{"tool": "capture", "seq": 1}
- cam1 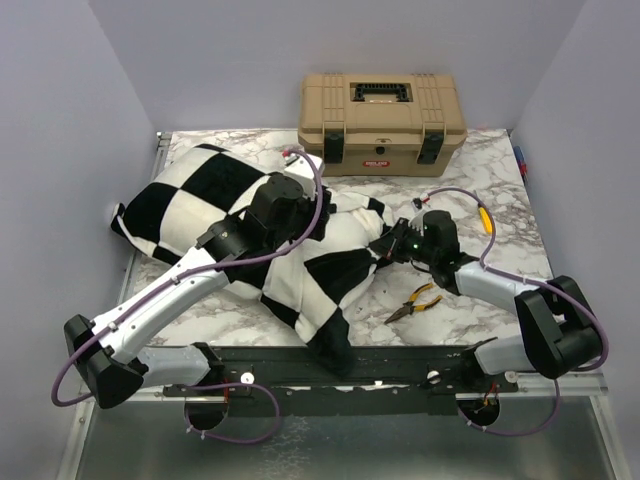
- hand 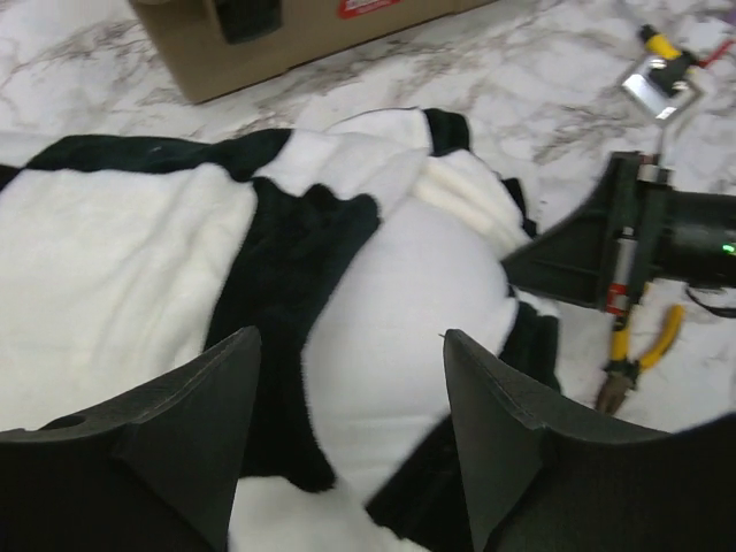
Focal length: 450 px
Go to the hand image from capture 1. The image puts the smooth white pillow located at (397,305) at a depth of 243 millimeters.
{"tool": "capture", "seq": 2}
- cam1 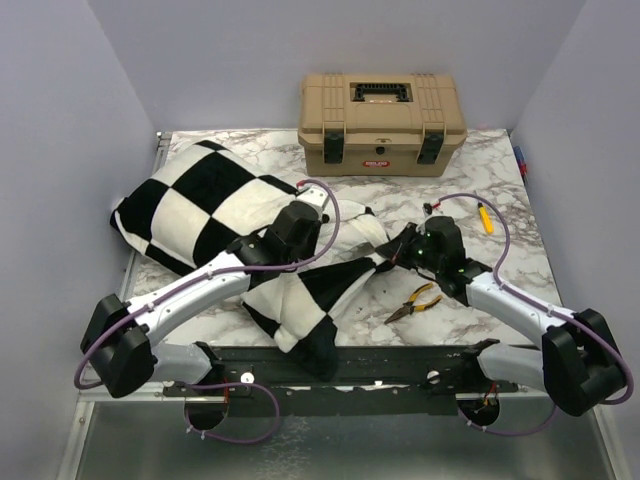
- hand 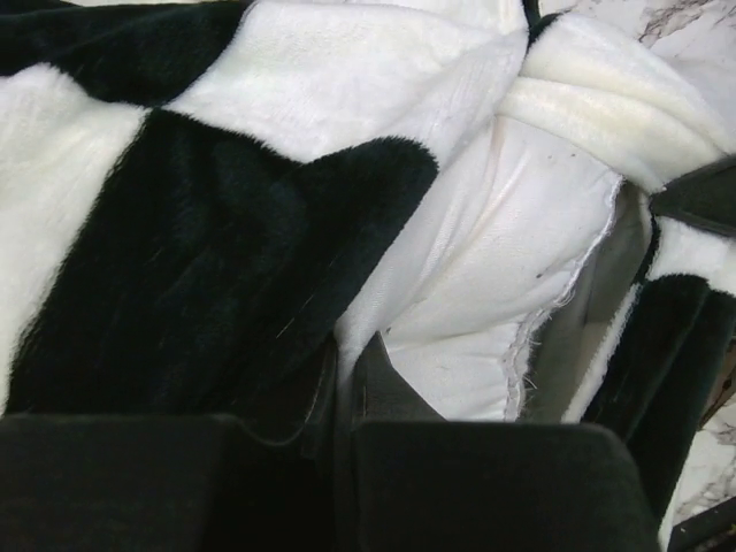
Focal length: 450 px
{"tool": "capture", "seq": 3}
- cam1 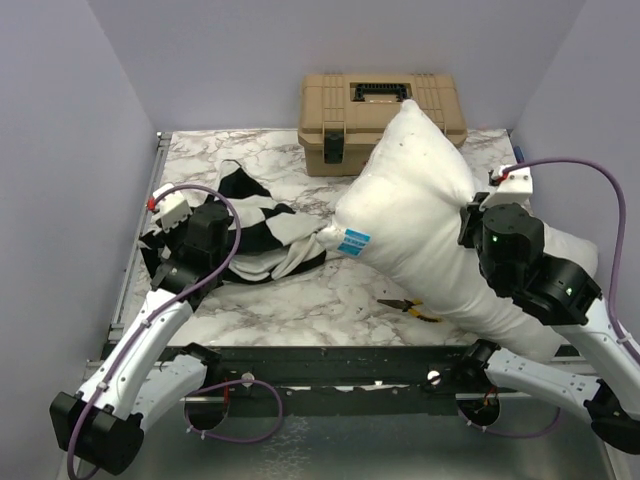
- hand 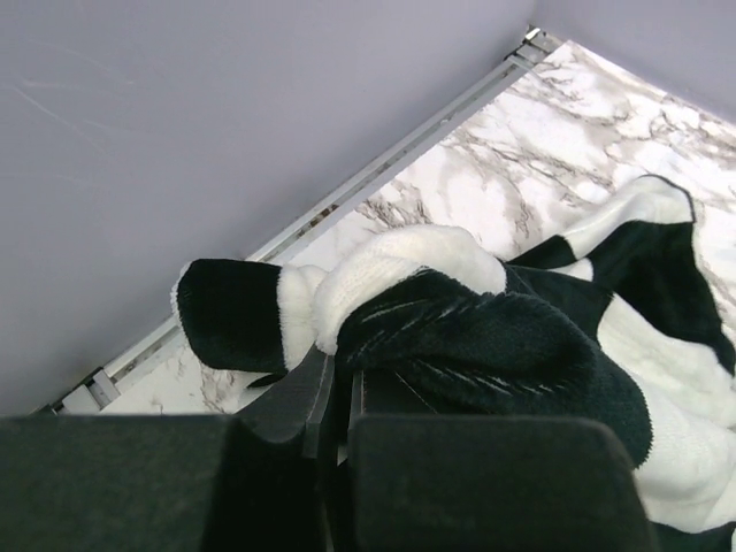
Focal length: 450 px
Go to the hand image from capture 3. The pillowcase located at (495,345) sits 116 millimeters from the camera.
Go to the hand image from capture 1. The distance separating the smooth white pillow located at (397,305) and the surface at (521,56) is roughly 400 millimeters.
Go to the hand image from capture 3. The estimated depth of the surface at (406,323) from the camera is 113 millimeters.
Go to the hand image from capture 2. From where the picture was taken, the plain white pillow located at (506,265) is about 153 millimeters away.
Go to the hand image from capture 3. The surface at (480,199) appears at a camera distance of 451 millimeters.
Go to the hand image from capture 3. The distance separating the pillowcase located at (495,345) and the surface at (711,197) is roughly 467 millimeters.
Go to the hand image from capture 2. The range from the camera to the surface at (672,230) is 199 millimeters.
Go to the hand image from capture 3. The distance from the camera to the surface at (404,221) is 441 millimeters.
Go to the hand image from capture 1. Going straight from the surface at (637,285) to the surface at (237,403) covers 250 millimeters.
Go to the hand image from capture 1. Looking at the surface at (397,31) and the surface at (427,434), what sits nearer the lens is the surface at (427,434).
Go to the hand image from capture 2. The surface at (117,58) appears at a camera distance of 181 millimeters.
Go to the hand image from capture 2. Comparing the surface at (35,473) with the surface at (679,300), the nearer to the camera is the surface at (35,473).
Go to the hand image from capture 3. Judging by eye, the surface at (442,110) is 537 millimeters from the camera.
